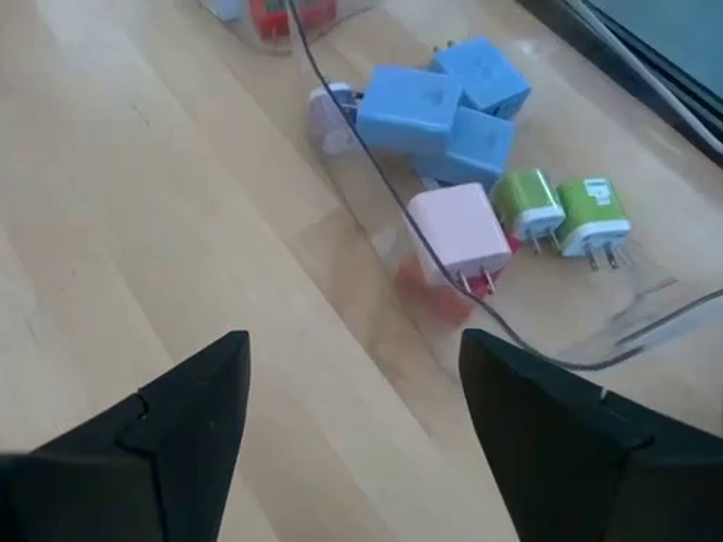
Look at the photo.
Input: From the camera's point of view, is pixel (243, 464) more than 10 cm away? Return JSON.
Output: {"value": true}
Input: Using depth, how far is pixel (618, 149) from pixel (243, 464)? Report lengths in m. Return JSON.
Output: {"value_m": 0.333}
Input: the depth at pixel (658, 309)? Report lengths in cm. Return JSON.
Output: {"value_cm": 32.2}
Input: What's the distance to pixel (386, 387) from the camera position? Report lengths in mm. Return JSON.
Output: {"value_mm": 283}
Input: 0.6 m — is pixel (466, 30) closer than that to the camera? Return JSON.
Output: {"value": true}
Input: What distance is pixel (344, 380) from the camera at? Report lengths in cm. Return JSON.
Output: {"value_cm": 28.1}
